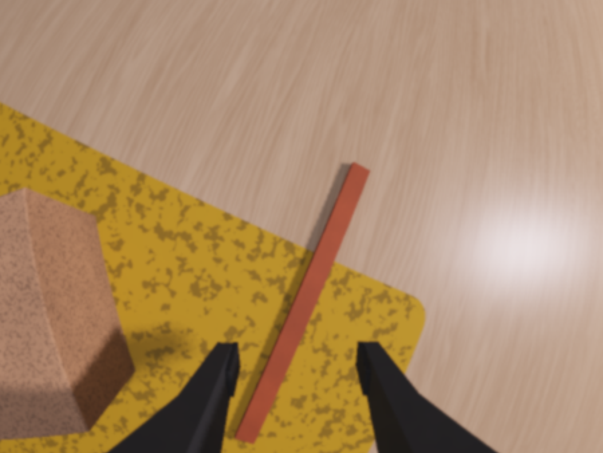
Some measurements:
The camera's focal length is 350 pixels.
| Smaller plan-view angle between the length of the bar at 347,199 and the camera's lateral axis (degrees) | 66 |
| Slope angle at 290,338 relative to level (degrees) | 0 |
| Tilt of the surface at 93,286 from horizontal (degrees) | 90 |
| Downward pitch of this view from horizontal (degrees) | 76 |
